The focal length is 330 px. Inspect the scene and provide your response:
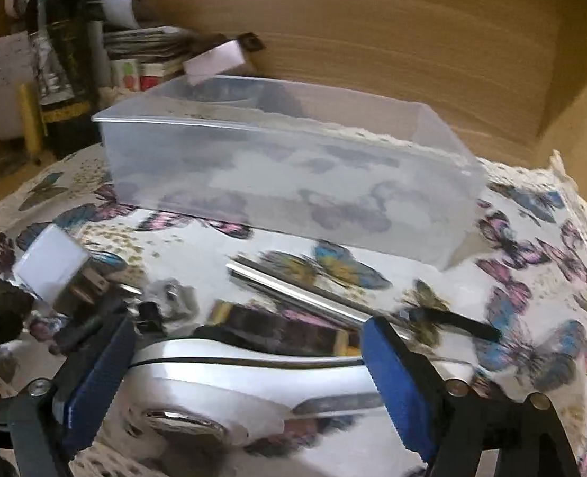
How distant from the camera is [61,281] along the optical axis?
13.2 cm

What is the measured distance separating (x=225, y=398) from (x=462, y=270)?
0.614ft

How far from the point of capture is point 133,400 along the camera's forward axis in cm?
9.7

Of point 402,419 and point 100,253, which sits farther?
point 100,253

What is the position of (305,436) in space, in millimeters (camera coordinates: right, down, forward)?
(7, 82, 118)

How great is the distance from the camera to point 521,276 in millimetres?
215

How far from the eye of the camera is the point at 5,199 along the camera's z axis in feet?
0.72

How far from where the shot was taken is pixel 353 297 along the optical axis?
182 mm

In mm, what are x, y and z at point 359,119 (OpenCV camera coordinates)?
(72, -123, 323)

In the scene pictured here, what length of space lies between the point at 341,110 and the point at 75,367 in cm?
32.0

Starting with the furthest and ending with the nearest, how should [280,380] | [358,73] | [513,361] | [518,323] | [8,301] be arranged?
[358,73]
[518,323]
[513,361]
[8,301]
[280,380]

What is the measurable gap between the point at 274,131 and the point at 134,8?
27.1 centimetres

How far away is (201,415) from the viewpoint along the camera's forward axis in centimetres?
9.6

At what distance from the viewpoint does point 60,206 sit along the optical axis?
0.22 m

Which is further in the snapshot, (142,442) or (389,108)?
(389,108)

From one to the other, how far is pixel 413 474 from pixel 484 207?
26.7 cm

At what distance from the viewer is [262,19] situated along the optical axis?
0.36m

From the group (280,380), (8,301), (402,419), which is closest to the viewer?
(402,419)

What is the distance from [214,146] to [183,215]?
6.6 centimetres

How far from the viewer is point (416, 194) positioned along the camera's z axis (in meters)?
0.18

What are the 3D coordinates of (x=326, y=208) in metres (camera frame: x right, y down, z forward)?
(0.021, -0.019, 0.203)

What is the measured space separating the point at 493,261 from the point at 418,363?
0.19 m

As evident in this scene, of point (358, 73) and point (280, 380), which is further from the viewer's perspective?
point (358, 73)
